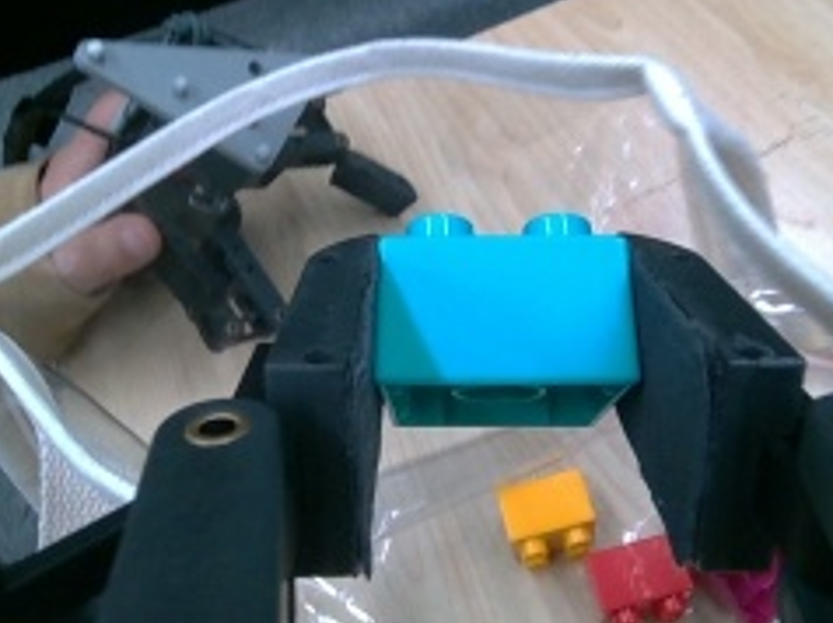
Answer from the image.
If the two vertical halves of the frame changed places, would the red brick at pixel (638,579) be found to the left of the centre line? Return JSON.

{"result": "yes"}

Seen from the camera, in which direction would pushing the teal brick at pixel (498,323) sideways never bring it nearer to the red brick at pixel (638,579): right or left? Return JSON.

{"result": "left"}

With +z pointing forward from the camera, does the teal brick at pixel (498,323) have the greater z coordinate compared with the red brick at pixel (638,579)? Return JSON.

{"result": "no"}

